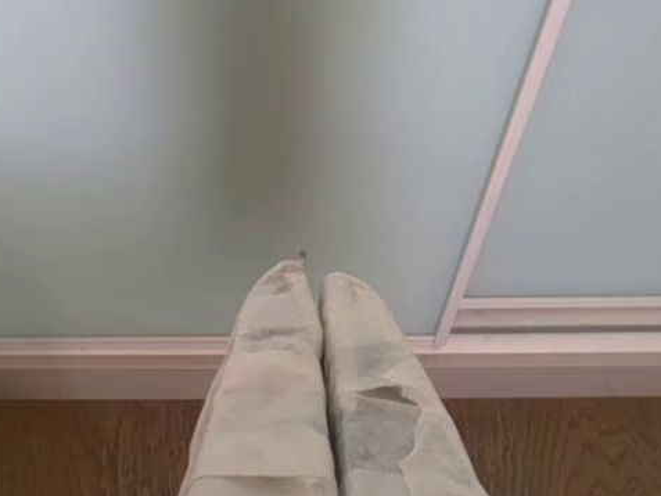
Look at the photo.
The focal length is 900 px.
The depth of the point at (438, 297) is 79.0 centimetres.
Looking through the camera, the point at (579, 244) is about 74.5 centimetres away.
Between the point at (126, 81) and the point at (657, 474), the one more in the foreground is the point at (126, 81).
Between the point at (230, 24) and the point at (244, 148), the one more in the foreground is the point at (230, 24).
Going straight from the point at (631, 10) to the point at (126, 81) covers 30.7 centimetres.
The point at (631, 10) appears at a camera distance of 56.7 centimetres.
